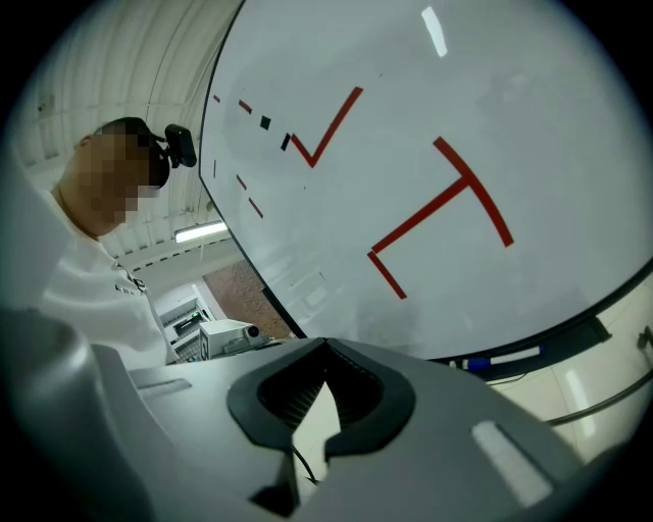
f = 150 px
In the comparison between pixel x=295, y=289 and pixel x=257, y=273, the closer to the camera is pixel x=295, y=289.
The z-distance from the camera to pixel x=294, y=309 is 41.2 cm.
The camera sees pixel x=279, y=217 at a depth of 28.5 cm.
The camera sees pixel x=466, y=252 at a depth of 12.8 cm.
